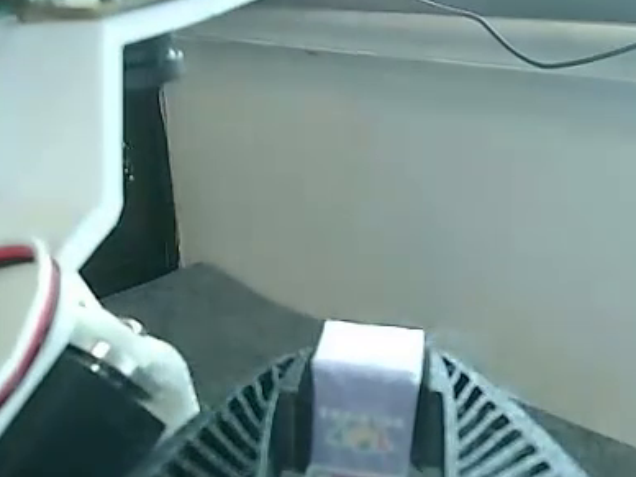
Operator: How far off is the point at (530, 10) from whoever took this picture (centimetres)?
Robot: Close to 35.6 cm.
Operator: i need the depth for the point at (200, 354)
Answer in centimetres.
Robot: About 61.9 cm from the camera.
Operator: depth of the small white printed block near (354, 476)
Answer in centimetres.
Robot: I'd estimate 11.6 cm.
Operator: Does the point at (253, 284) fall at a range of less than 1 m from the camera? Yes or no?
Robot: yes
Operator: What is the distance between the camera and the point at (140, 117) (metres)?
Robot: Looks like 0.679 m.
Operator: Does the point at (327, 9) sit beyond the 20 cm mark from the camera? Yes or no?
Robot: yes
